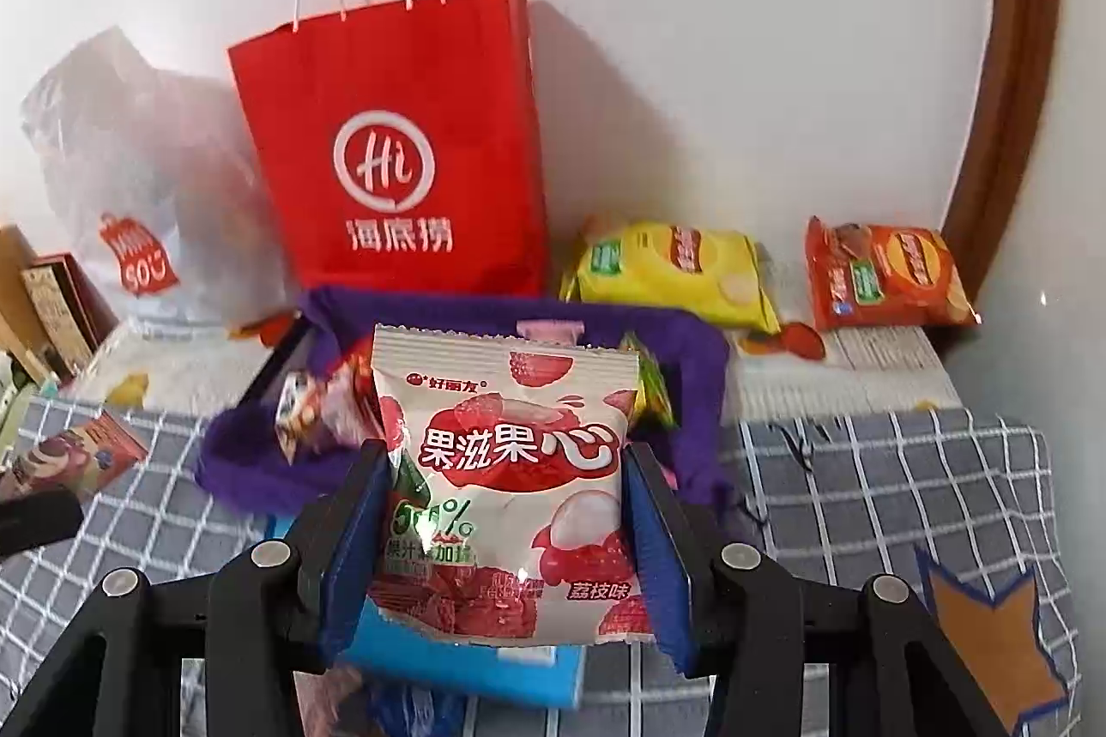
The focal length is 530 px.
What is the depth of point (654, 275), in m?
0.43
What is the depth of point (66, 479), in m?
0.13
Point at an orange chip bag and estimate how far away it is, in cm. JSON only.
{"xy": [891, 276], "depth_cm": 40.1}
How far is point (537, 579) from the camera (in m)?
0.10
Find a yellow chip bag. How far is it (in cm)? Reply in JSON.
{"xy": [677, 276], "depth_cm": 43.0}
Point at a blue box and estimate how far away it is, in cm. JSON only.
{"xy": [471, 662], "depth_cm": 19.9}
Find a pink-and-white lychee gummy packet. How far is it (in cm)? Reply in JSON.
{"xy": [505, 491], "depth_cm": 10.1}
